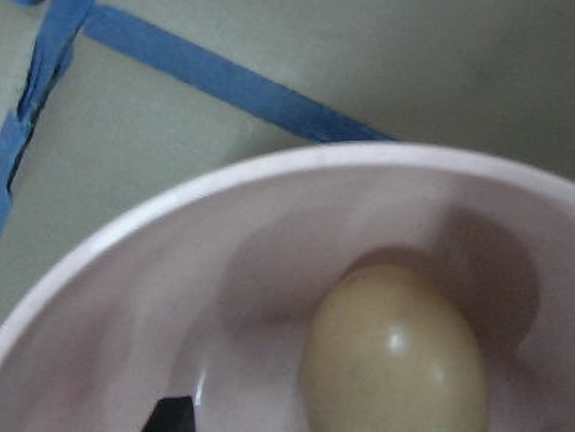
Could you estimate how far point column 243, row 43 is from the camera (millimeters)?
166 mm.
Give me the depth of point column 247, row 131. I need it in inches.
6.8 in.
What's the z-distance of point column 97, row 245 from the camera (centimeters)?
14.0 cm.
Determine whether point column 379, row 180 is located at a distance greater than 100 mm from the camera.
Yep.
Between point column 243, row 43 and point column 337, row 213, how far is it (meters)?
0.048 m.
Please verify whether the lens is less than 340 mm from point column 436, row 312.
Yep.
